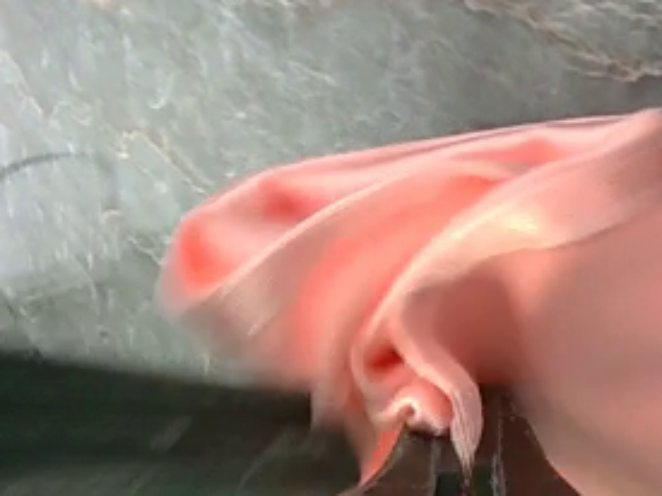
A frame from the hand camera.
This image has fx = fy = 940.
Depth to the spot at (593, 95), please. In cm, please. Tell me briefly.
=> 12.7 centimetres or so.
Depth to the spot at (562, 8), please. In cm, please. Tell me briefly.
=> 12.8 centimetres or so.
Depth to the spot at (619, 150), please. In cm, please. Tell me briefly.
=> 11.6 centimetres or so.
Depth to the spot at (646, 485), please. In cm, please. Tell me briefly.
=> 12.7 centimetres or so.
Depth to the spot at (37, 92), please. In cm, please. Tell me briefly.
=> 31.7 centimetres or so.
